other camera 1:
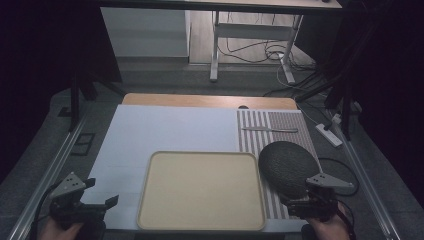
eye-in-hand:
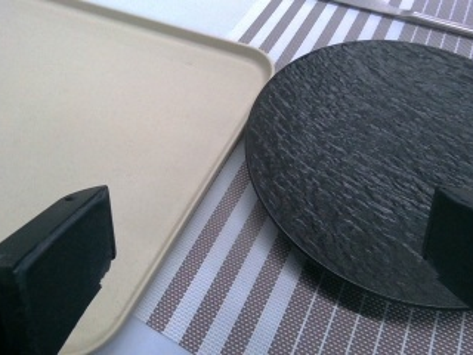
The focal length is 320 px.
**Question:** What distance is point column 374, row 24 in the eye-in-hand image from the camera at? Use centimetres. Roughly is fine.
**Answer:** 31 centimeters

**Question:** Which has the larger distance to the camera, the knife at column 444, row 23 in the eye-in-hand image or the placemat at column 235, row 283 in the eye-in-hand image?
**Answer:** the knife

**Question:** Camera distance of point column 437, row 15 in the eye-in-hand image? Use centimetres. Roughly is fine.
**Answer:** 32 centimeters

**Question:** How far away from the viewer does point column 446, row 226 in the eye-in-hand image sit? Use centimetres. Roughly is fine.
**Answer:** 8 centimeters

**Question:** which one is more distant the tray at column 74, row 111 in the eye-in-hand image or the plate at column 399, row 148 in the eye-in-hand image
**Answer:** the tray

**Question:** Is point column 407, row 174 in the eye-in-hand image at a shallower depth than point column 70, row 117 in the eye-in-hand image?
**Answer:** yes

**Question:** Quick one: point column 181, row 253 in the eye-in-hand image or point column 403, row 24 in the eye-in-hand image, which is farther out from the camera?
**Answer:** point column 403, row 24 in the eye-in-hand image

